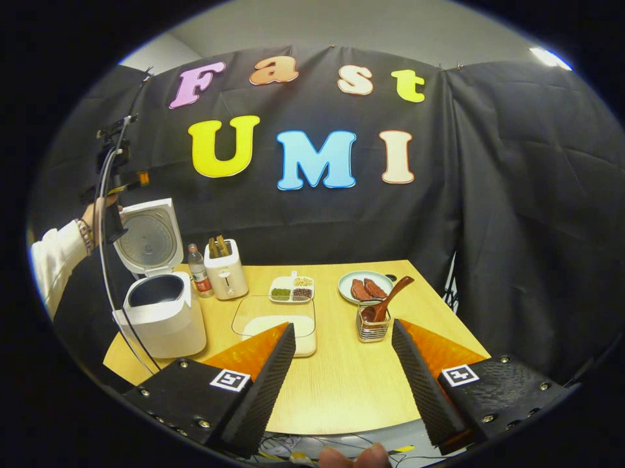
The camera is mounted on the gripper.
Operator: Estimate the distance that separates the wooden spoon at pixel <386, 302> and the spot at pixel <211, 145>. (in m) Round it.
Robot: I'd say 0.91 metres.
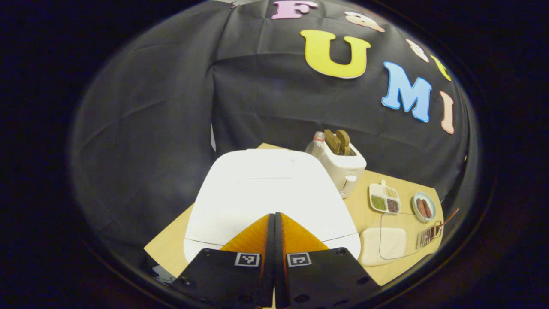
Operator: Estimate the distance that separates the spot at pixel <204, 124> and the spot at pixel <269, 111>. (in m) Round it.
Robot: I'd say 0.39 metres.
